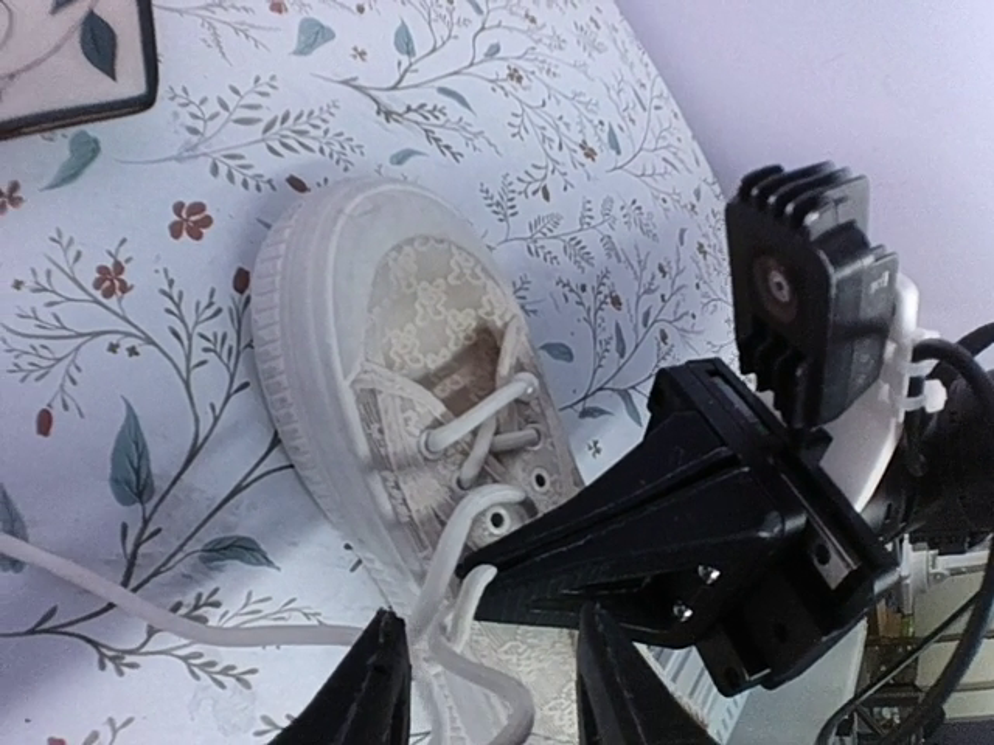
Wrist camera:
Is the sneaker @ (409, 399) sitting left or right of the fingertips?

left

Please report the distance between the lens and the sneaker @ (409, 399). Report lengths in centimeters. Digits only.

14.7

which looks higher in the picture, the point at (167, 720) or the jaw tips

the jaw tips

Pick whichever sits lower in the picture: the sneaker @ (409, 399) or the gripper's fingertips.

the gripper's fingertips

